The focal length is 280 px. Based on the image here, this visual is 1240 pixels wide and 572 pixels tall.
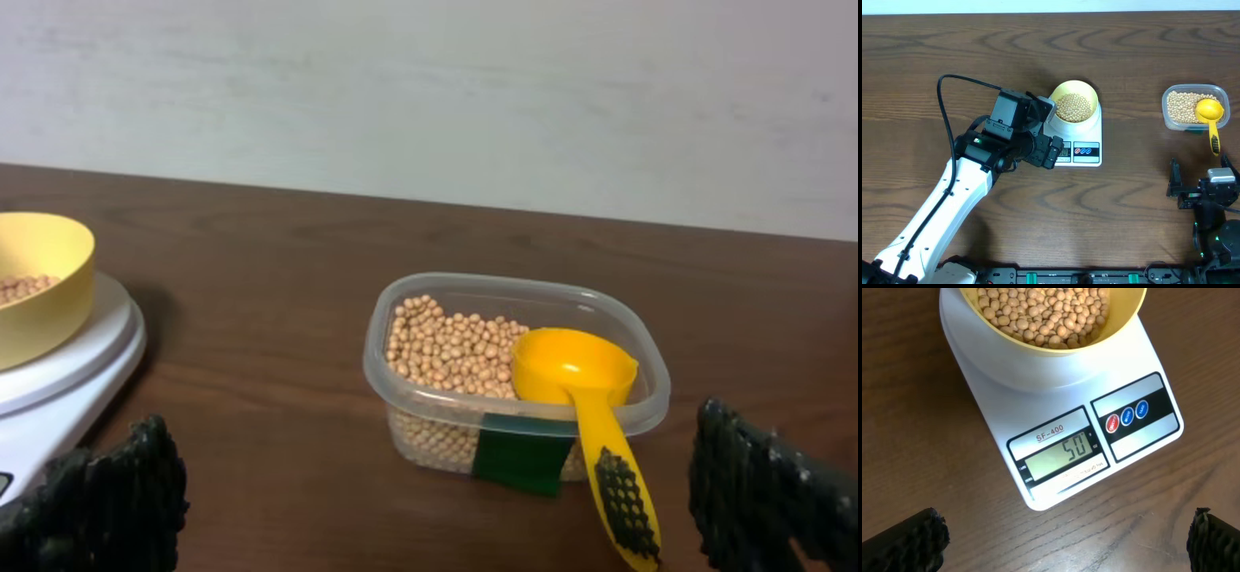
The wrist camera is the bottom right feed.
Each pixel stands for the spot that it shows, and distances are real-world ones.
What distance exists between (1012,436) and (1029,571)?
0.11 metres

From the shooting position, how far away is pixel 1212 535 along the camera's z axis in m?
0.09

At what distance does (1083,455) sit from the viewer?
0.741ft

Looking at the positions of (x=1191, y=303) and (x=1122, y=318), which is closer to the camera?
(x=1122, y=318)

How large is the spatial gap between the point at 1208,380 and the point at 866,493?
313 mm

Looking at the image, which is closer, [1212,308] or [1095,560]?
[1095,560]

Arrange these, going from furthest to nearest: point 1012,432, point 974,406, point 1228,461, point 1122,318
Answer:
point 1228,461 → point 974,406 → point 1012,432 → point 1122,318

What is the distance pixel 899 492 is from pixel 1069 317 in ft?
0.60

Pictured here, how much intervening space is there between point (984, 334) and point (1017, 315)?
2.7 cm

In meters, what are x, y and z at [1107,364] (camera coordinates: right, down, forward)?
(0.046, -0.053, 0.226)

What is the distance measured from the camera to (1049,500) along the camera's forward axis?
0.22 meters

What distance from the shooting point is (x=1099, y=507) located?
0.24 m

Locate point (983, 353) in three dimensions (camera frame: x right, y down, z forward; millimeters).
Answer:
(-47, -54, 202)

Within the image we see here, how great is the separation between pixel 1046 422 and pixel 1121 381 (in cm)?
7.2

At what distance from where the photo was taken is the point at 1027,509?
0.770 feet

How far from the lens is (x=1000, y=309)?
0.20 metres

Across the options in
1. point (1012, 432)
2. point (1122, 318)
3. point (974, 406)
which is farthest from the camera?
point (974, 406)

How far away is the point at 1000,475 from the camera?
9.23 inches

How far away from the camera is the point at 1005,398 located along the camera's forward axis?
0.22m

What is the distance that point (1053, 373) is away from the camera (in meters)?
0.20

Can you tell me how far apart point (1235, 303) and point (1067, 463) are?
244 millimetres

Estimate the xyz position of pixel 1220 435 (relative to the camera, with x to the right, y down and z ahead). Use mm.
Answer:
(166, 6, 262)

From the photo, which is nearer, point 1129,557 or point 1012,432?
point 1012,432
